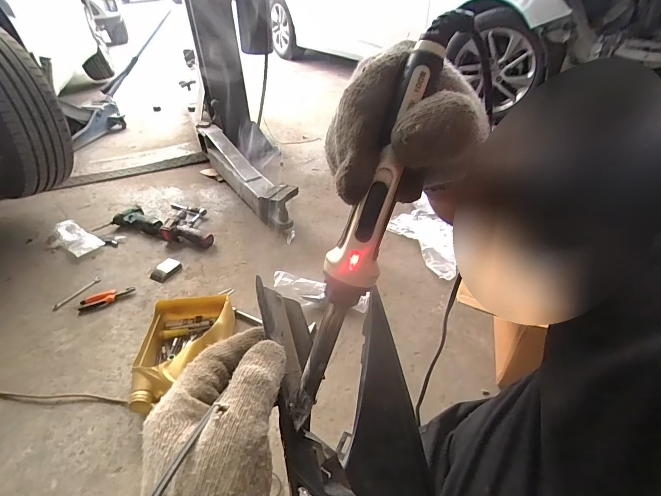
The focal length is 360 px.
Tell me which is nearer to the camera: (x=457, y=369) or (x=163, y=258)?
(x=457, y=369)

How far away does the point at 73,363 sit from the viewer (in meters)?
0.935

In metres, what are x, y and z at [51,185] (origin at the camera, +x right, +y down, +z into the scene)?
(-1.226, -0.275, 1.570)

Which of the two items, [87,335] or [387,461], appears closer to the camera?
[387,461]

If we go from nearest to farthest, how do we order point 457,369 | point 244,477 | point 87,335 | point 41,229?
1. point 244,477
2. point 457,369
3. point 87,335
4. point 41,229

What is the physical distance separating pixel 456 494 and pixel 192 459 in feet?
0.897

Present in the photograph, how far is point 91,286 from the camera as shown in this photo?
1166mm

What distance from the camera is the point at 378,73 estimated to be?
0.167 meters

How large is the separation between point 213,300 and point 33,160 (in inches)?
42.82

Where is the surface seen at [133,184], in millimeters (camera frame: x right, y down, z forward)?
(-967, -312, 1758)

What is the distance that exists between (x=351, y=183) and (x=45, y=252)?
1576 millimetres

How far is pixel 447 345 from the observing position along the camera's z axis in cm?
97.0

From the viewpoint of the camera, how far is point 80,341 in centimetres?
99.3

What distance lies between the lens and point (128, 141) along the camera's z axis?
2292 millimetres

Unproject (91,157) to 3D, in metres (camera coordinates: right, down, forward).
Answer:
(-1.312, -0.495, 1.963)

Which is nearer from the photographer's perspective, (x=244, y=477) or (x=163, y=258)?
(x=244, y=477)

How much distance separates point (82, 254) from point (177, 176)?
2.133 feet

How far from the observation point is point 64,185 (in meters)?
1.694

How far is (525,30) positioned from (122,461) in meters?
2.551

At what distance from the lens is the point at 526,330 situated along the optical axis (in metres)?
0.723

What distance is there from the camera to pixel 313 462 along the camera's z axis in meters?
0.219

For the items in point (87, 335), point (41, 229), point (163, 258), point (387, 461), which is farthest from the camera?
point (41, 229)

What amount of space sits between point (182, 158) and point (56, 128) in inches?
23.81
